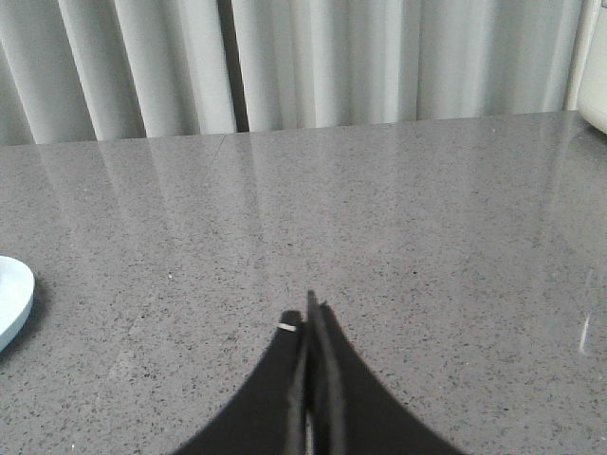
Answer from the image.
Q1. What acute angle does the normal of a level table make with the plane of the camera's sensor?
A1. about 30°

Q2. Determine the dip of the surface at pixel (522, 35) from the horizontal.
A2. about 89°

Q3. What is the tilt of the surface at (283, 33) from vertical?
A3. about 1°

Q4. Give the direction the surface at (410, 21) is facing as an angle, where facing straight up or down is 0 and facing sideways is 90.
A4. about 90°

